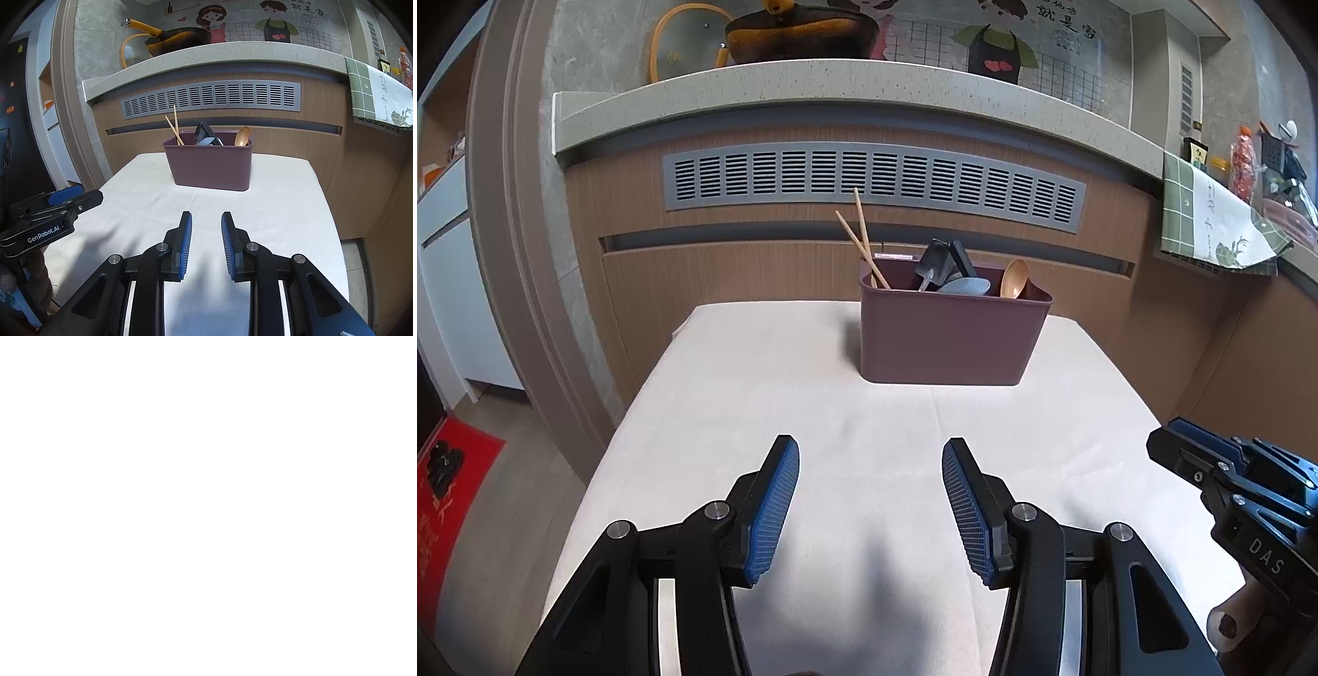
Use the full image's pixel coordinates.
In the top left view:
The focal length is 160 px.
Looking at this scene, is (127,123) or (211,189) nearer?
(211,189)

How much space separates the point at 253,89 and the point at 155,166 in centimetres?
36.5

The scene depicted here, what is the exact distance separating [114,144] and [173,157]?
1.448ft

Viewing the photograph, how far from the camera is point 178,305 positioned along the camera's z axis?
0.151 meters

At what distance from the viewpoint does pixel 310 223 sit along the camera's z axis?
9.07 inches

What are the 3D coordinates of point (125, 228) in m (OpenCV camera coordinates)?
(-0.158, 0.106, 0.274)

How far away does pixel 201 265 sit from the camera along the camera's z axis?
0.203 m

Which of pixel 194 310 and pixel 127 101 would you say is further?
pixel 127 101

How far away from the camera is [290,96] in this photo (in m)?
0.340

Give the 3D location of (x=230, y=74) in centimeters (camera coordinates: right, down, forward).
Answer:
(6.7, -26.9, 36.0)

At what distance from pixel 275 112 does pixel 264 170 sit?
6.49 inches

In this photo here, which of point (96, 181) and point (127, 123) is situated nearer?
point (127, 123)

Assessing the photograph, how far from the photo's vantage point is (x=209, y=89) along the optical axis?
39.8 cm

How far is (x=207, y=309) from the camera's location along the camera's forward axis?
0.144 meters

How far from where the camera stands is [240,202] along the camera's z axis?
30.7 cm

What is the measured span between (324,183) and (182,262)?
1.819 ft

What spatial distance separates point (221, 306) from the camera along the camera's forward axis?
0.478 feet
